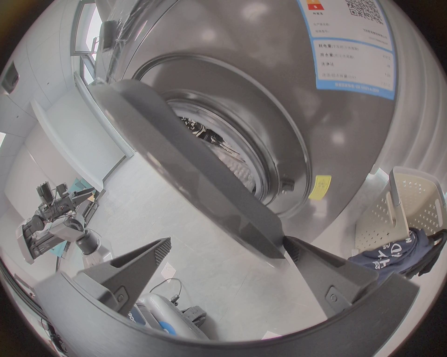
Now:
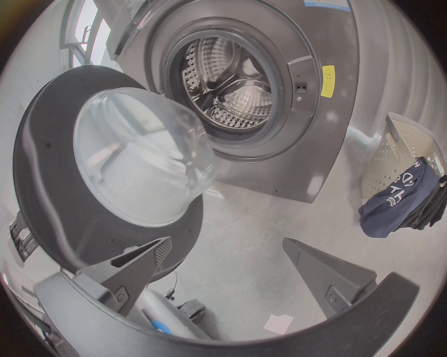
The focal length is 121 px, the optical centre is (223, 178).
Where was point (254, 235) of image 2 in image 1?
[242, 275]
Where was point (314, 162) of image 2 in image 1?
[299, 232]
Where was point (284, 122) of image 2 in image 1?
[269, 203]
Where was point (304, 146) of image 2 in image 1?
[289, 222]
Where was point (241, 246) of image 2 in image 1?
[229, 283]
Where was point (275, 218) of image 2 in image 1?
[264, 261]
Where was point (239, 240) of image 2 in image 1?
[228, 278]
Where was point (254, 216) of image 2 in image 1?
[244, 256]
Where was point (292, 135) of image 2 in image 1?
[277, 212]
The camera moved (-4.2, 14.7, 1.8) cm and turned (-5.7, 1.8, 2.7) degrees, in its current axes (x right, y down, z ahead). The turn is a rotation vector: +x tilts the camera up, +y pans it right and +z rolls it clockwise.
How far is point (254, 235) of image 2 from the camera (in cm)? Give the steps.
Same point in image 1: (242, 275)
Lens distortion: too large to triangulate
Estimated depth ≈ 48.7 cm
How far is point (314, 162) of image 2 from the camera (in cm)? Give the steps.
Same point in image 1: (299, 232)
Lens distortion: too large to triangulate
Estimated depth ≈ 27.0 cm
